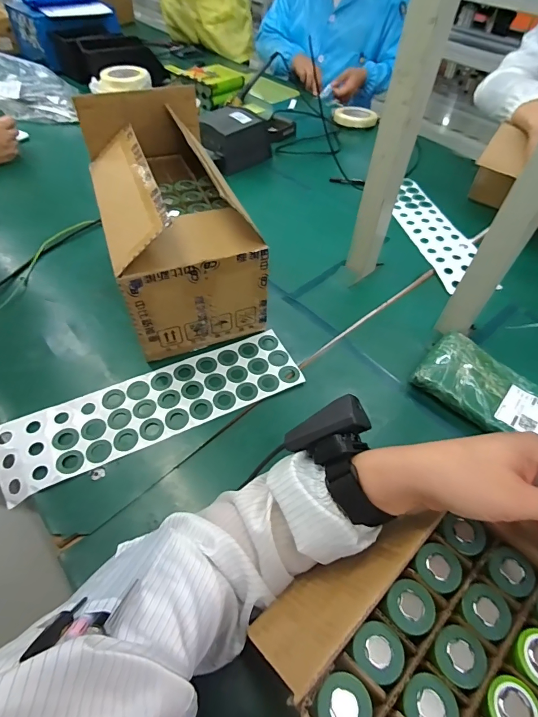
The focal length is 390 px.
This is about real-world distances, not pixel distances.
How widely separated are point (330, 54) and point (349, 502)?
5.197ft

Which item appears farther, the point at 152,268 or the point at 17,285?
the point at 17,285

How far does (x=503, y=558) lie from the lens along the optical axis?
11.49 inches

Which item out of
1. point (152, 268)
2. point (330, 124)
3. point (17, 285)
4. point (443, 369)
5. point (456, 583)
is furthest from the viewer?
point (330, 124)

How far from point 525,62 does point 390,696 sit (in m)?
1.204

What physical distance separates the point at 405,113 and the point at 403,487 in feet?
1.532

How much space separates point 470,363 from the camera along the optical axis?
552 millimetres

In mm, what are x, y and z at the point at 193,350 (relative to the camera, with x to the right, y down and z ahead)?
(-115, -13, 596)

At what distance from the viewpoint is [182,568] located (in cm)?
31.6

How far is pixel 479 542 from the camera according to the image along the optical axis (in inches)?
11.82

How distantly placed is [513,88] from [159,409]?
90.7 cm

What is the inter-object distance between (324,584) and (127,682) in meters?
0.160

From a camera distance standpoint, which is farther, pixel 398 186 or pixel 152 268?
pixel 398 186

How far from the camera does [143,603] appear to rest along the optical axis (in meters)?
0.267

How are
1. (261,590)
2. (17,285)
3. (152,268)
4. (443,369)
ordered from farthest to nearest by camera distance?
(17,285)
(443,369)
(152,268)
(261,590)

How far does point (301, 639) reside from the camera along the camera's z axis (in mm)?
273

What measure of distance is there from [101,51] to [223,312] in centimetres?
115.1

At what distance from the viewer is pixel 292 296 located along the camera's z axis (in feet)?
2.228

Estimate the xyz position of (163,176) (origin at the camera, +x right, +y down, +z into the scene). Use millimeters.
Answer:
(-168, -289, 621)

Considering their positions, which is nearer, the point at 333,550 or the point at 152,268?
the point at 333,550

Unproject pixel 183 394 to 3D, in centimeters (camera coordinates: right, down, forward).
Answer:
(-12.0, 4.9, 54.6)

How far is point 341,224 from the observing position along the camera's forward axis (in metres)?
0.824

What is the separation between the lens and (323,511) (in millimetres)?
295
